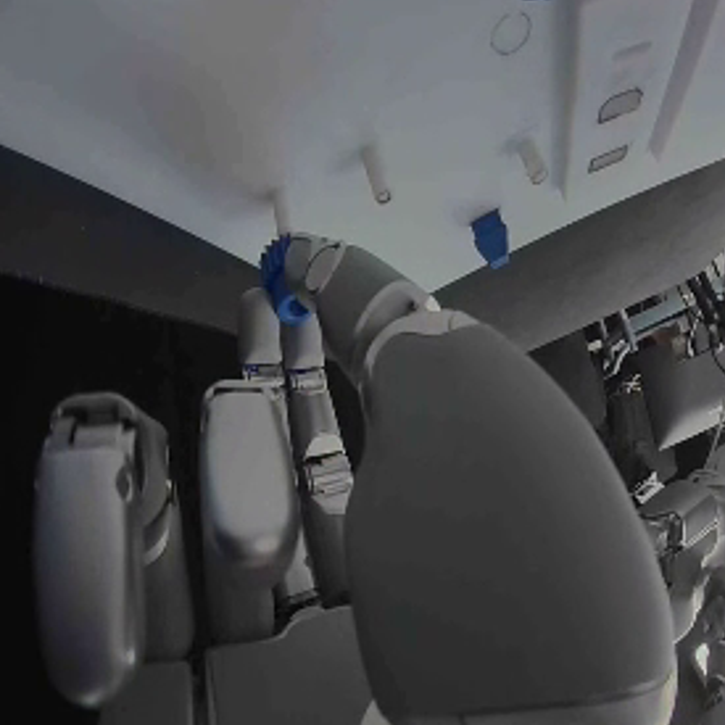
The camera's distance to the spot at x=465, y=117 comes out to 4.8 inches.
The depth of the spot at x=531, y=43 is 3.8 inches.
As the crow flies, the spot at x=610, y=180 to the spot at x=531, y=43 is 4.7 inches.
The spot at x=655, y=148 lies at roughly 5.9 inches from the camera.
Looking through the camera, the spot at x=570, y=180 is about 6.5 inches away.
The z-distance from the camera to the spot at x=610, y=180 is 6.8 inches.
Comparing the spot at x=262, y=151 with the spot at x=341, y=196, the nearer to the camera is the spot at x=262, y=151.
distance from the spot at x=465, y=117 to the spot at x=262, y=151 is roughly 3.0 inches
